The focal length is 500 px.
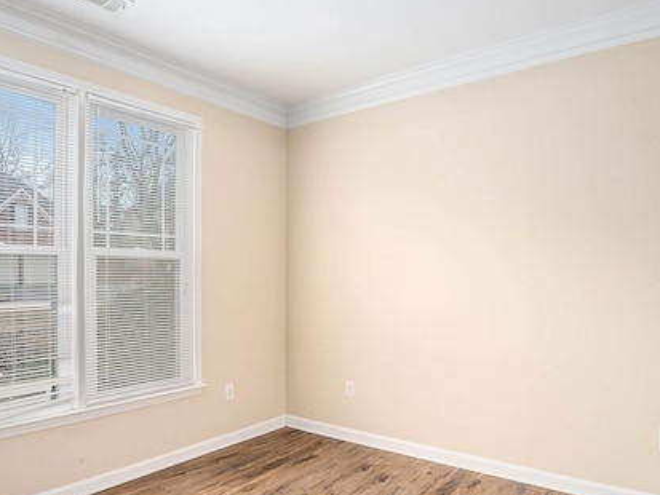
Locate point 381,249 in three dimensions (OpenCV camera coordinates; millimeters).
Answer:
(388, 29, 3884)

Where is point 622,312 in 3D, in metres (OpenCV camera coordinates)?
(1.66, 0.38, 2.91)

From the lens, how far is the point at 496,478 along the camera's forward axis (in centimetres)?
320

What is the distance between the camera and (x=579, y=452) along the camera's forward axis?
299 cm

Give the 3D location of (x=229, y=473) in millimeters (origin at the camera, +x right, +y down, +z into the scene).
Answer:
(-678, 1521, 3199)

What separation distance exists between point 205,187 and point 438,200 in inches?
67.5

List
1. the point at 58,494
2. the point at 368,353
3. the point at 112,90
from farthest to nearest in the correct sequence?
the point at 368,353 > the point at 112,90 > the point at 58,494

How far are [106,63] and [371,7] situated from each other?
1.65 m

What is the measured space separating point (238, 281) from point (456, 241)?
5.56 feet

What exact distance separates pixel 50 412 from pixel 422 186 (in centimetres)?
285

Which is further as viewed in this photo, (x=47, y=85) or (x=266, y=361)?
(x=266, y=361)

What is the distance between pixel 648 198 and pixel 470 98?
1.27 meters

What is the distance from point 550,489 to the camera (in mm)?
3028

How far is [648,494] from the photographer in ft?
9.07

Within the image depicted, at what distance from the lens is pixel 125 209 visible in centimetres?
322

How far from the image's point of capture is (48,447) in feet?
8.78

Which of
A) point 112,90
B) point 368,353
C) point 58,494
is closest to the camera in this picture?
point 58,494

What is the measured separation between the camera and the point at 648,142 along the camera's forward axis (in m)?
2.90

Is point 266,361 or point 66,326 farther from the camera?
point 266,361

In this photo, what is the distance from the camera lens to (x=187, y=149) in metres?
3.65

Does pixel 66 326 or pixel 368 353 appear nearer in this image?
pixel 66 326

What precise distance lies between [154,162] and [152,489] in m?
2.15

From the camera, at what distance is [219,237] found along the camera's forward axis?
151 inches
